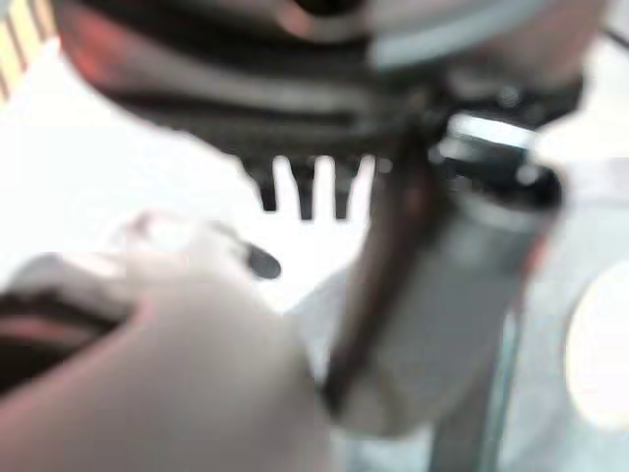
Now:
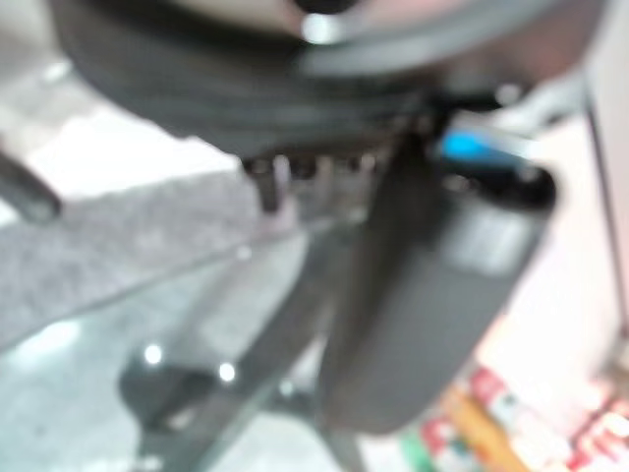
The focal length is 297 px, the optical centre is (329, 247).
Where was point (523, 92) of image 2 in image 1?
on the gripper
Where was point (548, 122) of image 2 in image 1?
on the gripper
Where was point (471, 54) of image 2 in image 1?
on the gripper
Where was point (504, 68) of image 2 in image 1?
on the gripper
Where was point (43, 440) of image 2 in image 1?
out of view
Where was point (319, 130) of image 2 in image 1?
on the gripper
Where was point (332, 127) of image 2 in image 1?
on the gripper
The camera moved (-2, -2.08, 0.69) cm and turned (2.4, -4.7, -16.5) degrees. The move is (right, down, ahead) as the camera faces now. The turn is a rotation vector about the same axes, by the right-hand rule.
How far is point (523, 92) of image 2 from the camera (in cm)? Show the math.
Match in image 1: it moves with the camera, so can't triangulate
Depth by eye ≈ 4.7 cm
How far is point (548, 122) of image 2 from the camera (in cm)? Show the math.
Match in image 1: it moves with the camera, so can't triangulate
Depth by eye ≈ 5.2 cm
